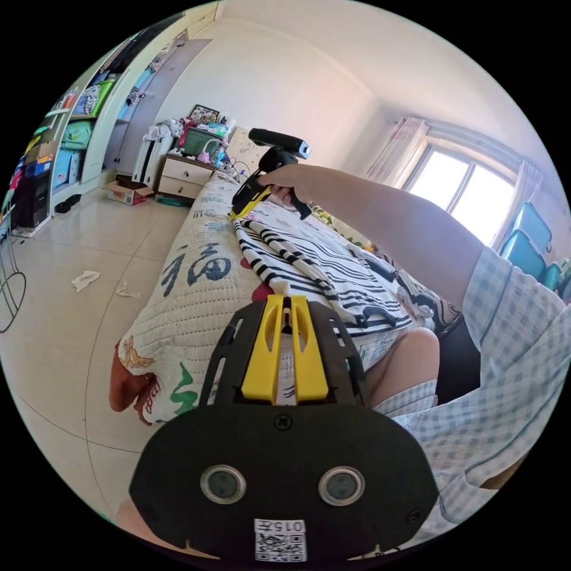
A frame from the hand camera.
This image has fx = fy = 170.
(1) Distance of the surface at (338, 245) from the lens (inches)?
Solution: Maybe 33.6 inches.
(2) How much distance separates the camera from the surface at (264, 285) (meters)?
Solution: About 0.195 meters from the camera.
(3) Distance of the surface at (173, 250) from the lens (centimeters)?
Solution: I'd estimate 23.1 centimeters.
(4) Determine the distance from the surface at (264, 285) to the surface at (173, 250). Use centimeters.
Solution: Close to 17.4 centimeters.
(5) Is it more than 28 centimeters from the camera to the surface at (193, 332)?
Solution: nope
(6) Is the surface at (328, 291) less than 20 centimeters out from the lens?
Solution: nope
